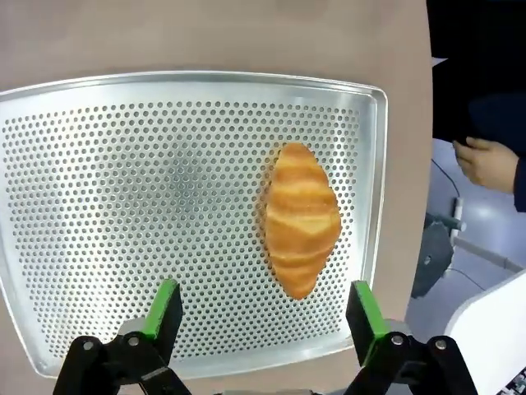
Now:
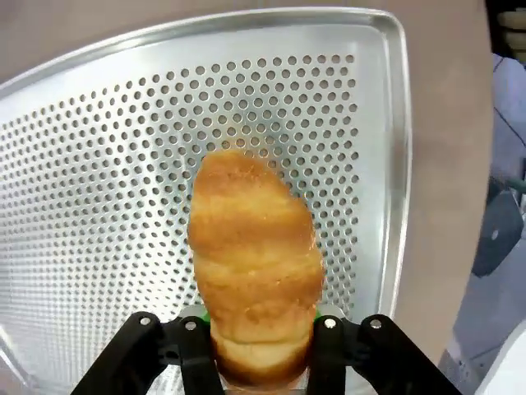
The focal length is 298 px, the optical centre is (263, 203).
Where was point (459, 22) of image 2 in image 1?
[416, 95]
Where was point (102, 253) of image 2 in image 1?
[183, 222]
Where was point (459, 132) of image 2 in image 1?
[410, 159]
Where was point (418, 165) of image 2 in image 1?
[386, 178]
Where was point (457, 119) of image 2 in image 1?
[409, 152]
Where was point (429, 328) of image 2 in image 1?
[392, 295]
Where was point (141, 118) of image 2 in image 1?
[237, 128]
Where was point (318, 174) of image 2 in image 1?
[334, 177]
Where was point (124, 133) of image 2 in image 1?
[223, 136]
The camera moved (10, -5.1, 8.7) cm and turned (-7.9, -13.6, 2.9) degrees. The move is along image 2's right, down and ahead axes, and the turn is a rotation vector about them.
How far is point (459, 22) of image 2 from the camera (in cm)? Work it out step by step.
In image 1: (416, 95)
Lens distortion: too large to triangulate
Estimated depth ≈ 13.8 cm
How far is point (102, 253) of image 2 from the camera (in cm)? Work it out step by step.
In image 1: (183, 222)
Lens distortion: too large to triangulate
Estimated depth ≈ 17.9 cm
